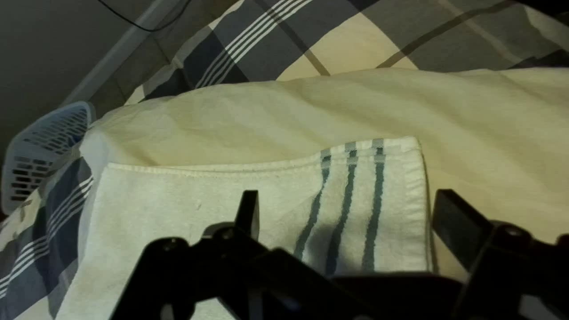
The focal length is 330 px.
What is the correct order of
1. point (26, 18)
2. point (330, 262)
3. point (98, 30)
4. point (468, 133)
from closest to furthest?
point (330, 262)
point (468, 133)
point (26, 18)
point (98, 30)

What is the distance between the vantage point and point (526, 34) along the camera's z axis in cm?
35.5

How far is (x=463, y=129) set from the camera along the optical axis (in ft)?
0.80

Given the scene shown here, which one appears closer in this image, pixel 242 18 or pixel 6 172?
pixel 242 18

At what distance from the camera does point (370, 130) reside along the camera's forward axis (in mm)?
276

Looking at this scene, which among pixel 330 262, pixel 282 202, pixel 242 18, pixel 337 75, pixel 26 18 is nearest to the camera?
pixel 330 262

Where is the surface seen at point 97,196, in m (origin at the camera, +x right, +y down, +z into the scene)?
(-0.211, 0.038, 0.363)

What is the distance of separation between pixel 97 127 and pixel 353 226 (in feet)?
1.32

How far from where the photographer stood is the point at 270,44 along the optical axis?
423mm

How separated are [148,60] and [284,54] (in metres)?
1.54

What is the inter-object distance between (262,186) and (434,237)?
0.15 m

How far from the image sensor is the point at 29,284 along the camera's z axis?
0.50m

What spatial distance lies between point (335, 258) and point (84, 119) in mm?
1524

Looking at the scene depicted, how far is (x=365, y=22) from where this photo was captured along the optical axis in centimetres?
38.4

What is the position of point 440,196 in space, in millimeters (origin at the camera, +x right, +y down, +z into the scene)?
(72, 16, 153)

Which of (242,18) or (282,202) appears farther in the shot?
(242,18)

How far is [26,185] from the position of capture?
1.50m

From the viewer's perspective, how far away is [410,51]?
35.5 centimetres

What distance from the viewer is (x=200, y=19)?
5.239 ft

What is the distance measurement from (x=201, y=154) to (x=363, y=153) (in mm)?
172

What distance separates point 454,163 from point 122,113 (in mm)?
427

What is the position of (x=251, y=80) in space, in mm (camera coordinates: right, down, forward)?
(-46, -106, 418)

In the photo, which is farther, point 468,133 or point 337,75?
point 337,75
